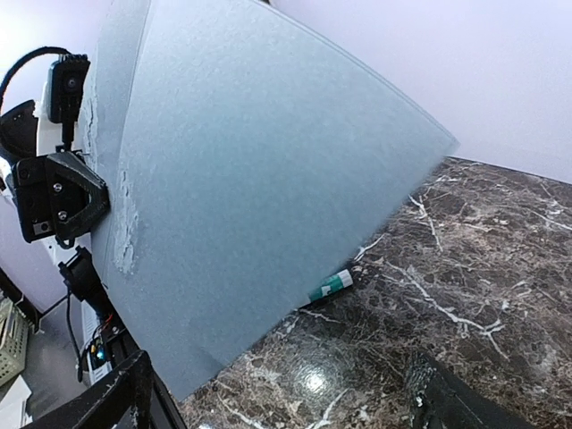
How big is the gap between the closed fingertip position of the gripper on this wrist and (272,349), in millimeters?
313

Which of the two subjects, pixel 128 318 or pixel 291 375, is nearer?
pixel 128 318

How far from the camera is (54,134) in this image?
22.7cm

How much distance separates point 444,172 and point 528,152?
0.19m

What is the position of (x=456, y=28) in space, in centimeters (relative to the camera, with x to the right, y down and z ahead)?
(34.6, -36.3, 44.8)

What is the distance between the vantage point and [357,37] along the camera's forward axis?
64.5 cm

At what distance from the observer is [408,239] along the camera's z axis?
45.8cm

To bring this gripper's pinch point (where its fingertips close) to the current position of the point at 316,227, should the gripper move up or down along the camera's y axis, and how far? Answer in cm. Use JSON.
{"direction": "up", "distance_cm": 4.9}

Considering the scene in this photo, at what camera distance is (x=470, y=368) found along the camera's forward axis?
0.26 metres

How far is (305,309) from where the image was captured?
420 millimetres

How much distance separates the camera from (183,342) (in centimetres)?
13.5

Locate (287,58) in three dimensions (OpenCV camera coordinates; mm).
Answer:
(2, -37, 65)

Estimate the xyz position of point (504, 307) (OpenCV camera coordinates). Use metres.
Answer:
(0.281, 0.114, 0.296)

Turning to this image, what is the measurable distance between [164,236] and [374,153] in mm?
87

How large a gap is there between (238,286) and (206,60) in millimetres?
70

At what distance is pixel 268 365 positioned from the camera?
1.184 feet

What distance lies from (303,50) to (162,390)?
454 millimetres

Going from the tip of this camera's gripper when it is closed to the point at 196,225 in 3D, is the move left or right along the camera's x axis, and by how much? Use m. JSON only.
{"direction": "left", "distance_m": 0.028}

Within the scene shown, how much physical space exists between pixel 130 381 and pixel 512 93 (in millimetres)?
670

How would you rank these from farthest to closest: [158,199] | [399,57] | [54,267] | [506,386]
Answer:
[54,267], [399,57], [506,386], [158,199]

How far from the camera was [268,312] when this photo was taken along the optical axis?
93 millimetres

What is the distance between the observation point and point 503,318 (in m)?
0.29

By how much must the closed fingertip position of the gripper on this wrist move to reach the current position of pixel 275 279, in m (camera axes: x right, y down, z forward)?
(-0.001, -0.034, -0.007)

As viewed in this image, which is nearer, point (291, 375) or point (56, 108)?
point (56, 108)

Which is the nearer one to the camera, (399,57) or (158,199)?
(158,199)

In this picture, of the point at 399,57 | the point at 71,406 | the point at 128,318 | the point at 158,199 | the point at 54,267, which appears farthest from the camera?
the point at 54,267

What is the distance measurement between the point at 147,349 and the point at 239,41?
0.18m
